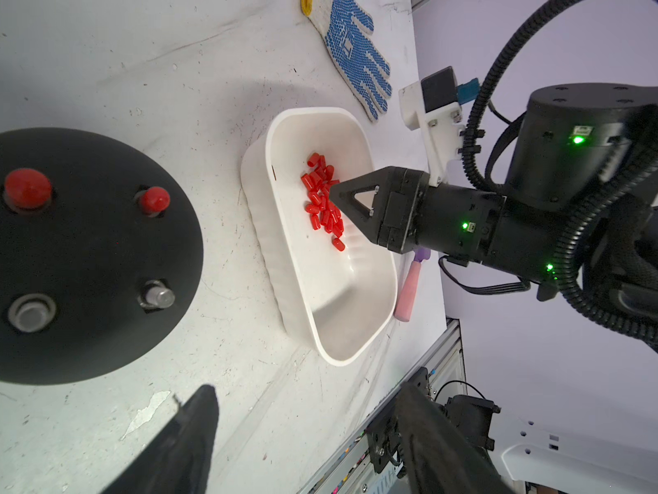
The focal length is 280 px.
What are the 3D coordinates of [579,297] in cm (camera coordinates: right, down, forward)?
(16.2, 3.1, 19.1)

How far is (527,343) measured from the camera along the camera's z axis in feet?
2.104

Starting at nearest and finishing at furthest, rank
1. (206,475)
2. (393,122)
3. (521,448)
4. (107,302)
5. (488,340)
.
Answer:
(206,475), (107,302), (521,448), (393,122), (488,340)

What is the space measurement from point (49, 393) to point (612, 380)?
832 mm

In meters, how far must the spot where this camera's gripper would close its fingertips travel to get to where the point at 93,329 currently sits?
0.091

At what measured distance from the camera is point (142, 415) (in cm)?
20.9

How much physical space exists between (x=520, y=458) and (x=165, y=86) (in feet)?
1.724

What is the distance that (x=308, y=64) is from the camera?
364 mm

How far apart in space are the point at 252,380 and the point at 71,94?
0.891ft

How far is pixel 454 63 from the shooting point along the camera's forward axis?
0.624m

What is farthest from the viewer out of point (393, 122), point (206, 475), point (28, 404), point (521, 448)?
point (393, 122)

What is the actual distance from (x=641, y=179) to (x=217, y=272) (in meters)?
0.299

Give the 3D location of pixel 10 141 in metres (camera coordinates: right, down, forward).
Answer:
(-0.125, -0.039, 0.100)

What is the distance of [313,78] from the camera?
370 millimetres

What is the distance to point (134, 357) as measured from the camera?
0.428 feet

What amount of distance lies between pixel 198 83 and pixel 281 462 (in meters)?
0.377

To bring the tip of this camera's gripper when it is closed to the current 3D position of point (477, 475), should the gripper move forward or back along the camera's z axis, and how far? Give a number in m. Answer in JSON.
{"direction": "back", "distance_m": 0.034}

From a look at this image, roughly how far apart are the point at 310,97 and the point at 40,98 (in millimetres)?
270

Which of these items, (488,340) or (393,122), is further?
(488,340)

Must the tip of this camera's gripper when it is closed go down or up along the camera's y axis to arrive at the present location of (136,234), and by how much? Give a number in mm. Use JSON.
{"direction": "up", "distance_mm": 54}

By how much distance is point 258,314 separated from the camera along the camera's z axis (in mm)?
292

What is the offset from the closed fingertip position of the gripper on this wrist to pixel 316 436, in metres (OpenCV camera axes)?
(-0.011, 0.172, 0.252)

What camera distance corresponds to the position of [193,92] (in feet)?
0.818

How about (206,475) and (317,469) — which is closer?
(206,475)

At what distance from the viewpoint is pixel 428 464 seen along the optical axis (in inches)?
2.98

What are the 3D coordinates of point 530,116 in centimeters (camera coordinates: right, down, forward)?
(12.4, -7.5, 17.8)
